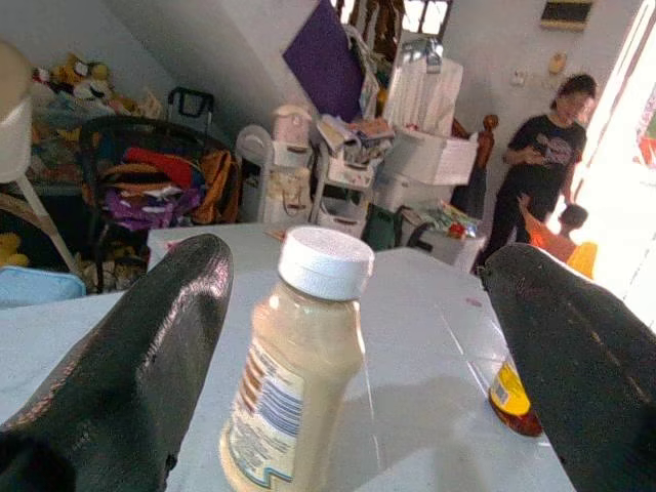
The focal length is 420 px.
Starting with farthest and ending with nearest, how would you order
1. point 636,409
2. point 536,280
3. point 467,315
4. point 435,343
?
point 467,315
point 435,343
point 536,280
point 636,409

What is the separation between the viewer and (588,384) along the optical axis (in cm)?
7.0

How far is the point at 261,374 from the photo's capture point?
0.662 ft

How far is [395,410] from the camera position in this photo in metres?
0.314

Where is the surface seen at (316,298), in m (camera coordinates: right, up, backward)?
(-0.005, -0.026, -0.189)

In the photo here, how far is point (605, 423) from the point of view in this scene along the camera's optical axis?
6.6cm

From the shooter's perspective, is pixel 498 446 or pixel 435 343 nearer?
pixel 498 446

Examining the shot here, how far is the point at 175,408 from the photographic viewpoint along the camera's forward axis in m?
0.069

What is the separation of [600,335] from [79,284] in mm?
1261

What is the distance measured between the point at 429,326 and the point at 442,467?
8.46 inches

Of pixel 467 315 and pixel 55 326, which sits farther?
pixel 467 315

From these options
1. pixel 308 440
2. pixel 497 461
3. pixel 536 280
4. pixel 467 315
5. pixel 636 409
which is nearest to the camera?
pixel 636 409

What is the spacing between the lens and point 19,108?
3.784 feet

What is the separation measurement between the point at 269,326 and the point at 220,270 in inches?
4.49

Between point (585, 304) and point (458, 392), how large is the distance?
32.3cm

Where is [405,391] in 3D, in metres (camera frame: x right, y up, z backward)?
(0.063, -0.123, -0.341)

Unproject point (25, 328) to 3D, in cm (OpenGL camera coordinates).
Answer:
(-21.1, -6.1, -28.9)

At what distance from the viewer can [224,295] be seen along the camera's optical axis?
0.094 metres

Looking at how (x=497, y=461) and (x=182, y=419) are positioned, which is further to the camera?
(x=497, y=461)

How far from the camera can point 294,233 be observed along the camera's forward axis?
194 millimetres

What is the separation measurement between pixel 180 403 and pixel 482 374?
38.7 cm

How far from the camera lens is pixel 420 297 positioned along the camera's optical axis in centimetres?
55.5
